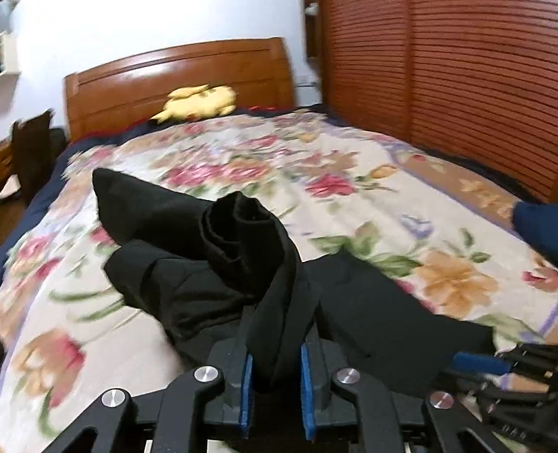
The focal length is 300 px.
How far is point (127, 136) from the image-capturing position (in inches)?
53.79

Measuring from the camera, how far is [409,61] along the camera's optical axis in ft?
3.110

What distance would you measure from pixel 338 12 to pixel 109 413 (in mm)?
1688

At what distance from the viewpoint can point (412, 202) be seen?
24.95 inches

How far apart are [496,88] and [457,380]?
2.690ft

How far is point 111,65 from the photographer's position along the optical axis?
1.391 metres

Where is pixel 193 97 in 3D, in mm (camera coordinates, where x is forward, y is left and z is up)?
(1482, 452, 694)

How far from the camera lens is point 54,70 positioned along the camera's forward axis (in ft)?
4.154

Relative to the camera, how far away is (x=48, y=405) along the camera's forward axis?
24.7 cm

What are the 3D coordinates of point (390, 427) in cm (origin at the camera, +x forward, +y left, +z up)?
(5.8, -2.7, -4.8)

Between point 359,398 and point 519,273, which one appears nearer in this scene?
point 359,398

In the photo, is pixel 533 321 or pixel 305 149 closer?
pixel 533 321

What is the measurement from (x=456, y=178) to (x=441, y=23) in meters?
0.569

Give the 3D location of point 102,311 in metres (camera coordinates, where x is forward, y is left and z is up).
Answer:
(0.402, 0.275, -0.129)

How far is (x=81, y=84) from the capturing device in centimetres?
135.6

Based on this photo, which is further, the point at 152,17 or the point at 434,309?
the point at 152,17

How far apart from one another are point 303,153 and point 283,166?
0.438 feet

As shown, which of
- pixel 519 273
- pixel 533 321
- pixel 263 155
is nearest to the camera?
pixel 533 321

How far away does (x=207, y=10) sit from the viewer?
4.785ft

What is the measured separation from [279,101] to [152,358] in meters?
1.723

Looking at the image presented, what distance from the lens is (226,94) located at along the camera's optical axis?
1.524 metres

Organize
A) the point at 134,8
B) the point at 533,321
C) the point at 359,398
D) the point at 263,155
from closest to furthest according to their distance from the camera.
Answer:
the point at 359,398 → the point at 533,321 → the point at 263,155 → the point at 134,8

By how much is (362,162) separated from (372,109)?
22.62 inches
